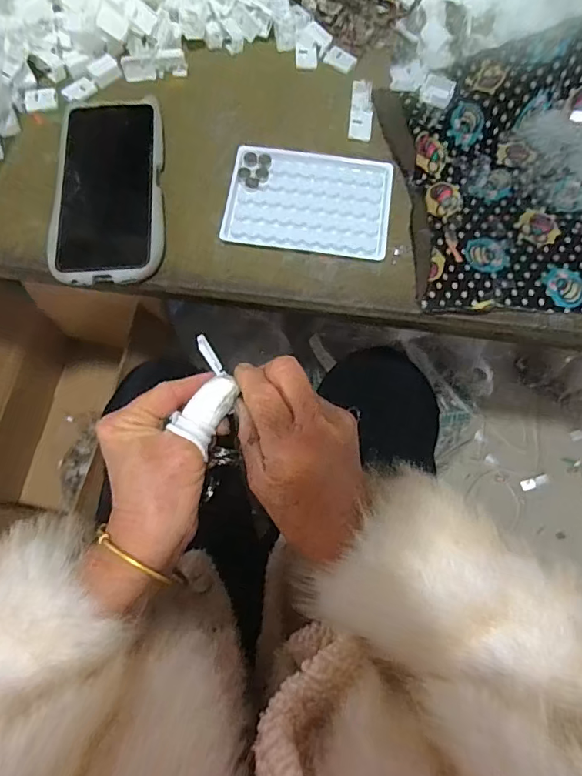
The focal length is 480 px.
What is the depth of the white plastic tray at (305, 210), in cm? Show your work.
Endpoints: (227, 193), (390, 213)
True size ≈ 13.4 cm
Apparent size = sqrt((390 - 227)^2 + (213 - 193)^2) = 164 px
Depth = focal length * true size / apparent size = 480 * 13.4 / 164 = 39.2 cm
